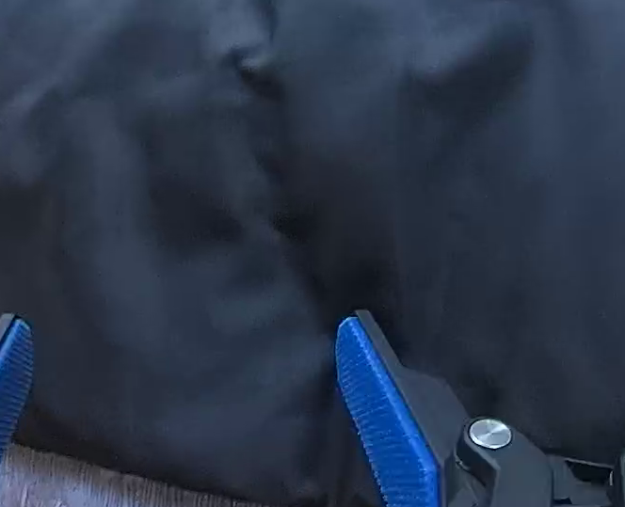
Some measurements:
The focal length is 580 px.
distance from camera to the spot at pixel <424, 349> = 5 in
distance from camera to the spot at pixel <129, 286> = 6 in
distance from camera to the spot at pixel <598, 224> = 4 in
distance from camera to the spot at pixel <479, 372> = 5 in
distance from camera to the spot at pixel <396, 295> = 5 in
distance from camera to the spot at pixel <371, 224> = 5 in
